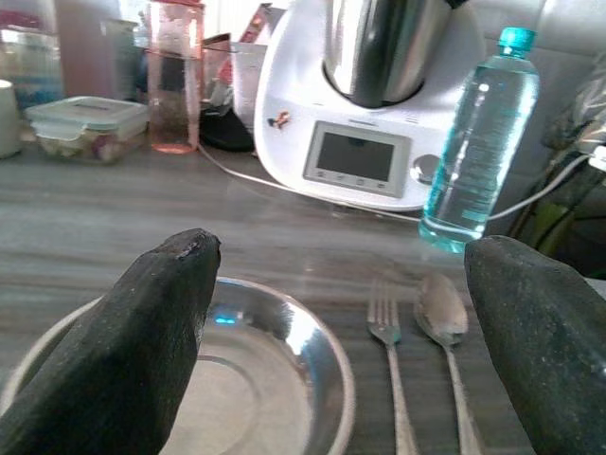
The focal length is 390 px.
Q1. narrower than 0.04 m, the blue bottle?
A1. No

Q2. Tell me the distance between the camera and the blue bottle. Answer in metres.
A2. I'd say 0.365 m.

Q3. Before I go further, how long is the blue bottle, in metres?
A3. 0.226 m or so.

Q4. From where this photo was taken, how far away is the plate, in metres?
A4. 0.216 m.

